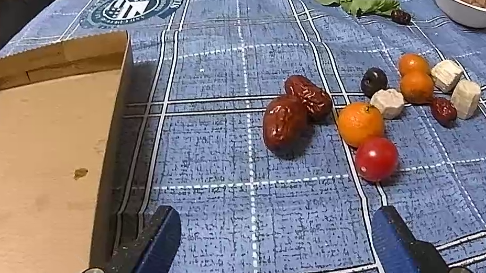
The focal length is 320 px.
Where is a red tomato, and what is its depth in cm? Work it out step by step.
Pixel: (377, 158)
Edge pixels: (376, 136), (376, 183)
Size in the image = 183 − 136 = 47 px
Physical size ≈ 3.1 cm
Distance = focal length × physical size ÷ size in the image = 320 × 3.1 ÷ 47 = 21.1 cm
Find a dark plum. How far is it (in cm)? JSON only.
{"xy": [373, 81], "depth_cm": 26.9}
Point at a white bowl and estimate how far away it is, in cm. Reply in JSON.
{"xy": [471, 11], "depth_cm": 37.8}
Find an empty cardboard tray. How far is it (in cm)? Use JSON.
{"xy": [7, 181], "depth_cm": 18.1}
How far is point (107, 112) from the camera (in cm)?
24.5
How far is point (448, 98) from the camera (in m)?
0.288
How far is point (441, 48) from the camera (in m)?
0.357
